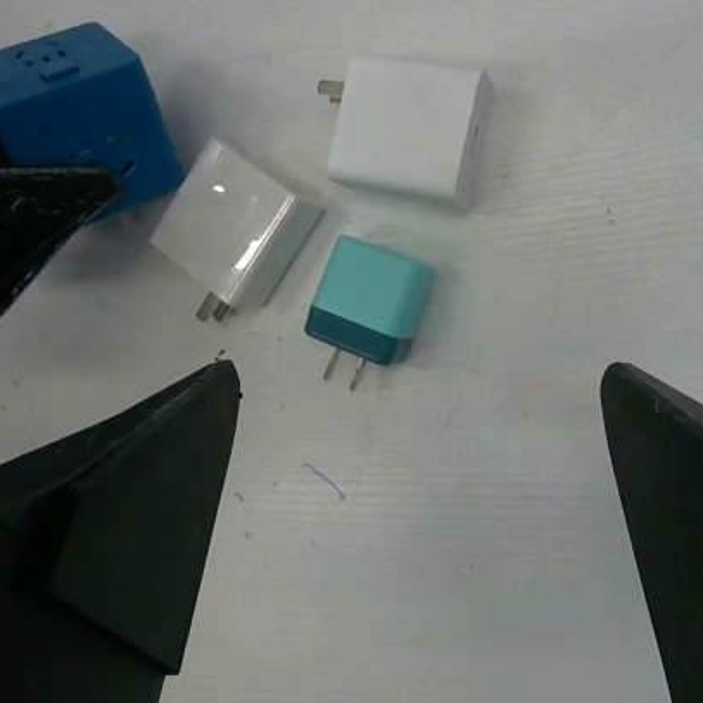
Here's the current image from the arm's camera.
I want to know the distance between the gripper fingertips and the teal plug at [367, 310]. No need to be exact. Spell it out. thirteen centimetres
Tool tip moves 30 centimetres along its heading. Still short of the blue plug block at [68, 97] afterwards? no
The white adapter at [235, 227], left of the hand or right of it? left
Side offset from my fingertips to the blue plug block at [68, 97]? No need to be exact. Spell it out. left: fourteen centimetres
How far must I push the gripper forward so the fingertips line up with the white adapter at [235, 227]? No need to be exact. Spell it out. thirteen centimetres
